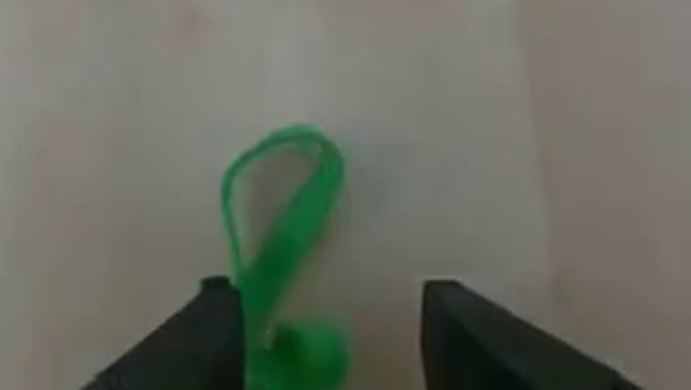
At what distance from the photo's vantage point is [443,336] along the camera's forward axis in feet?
0.32

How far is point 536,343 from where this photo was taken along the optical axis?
0.285 ft

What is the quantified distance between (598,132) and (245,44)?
0.188ft

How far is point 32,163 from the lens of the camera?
11.2cm

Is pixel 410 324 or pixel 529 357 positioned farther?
pixel 410 324

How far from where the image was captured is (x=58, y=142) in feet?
0.37

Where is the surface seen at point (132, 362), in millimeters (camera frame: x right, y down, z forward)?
(-22, 17, 77)

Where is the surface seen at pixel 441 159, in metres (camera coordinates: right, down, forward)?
(0.014, -0.006, 0.122)

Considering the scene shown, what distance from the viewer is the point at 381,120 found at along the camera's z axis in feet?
0.40

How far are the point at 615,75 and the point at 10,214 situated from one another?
97 mm

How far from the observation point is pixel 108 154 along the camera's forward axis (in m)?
0.11

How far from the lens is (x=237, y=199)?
116 mm

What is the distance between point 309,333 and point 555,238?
0.135 ft

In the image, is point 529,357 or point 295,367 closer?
point 529,357

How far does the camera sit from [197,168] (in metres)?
0.12

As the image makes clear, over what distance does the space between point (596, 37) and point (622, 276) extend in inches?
1.50

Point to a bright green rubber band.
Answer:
(285, 228)
